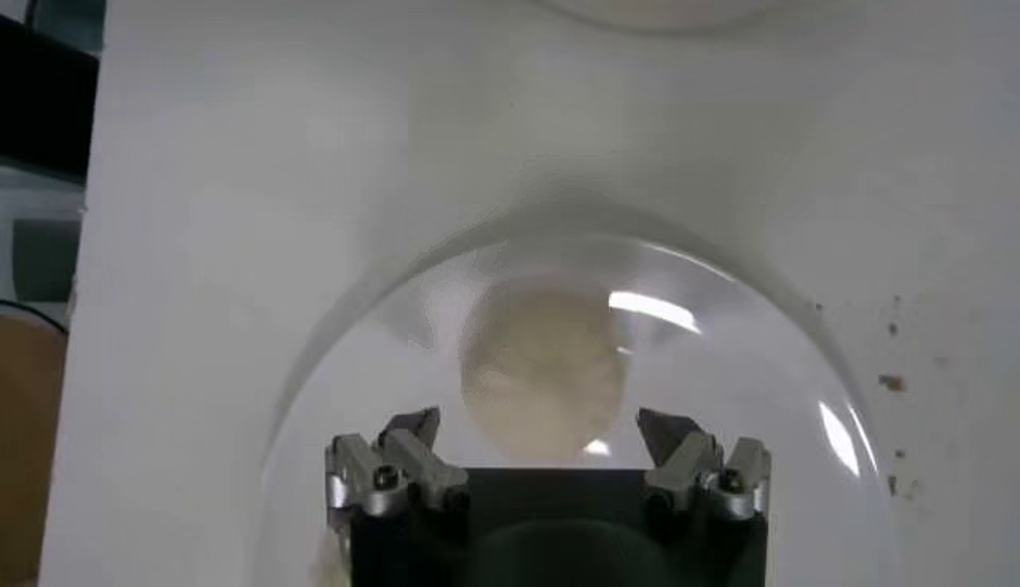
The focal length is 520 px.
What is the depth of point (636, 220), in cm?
28.2
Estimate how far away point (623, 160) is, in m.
0.28
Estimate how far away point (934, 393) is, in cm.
28.3
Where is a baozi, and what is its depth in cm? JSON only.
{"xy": [539, 367], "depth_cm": 27.0}
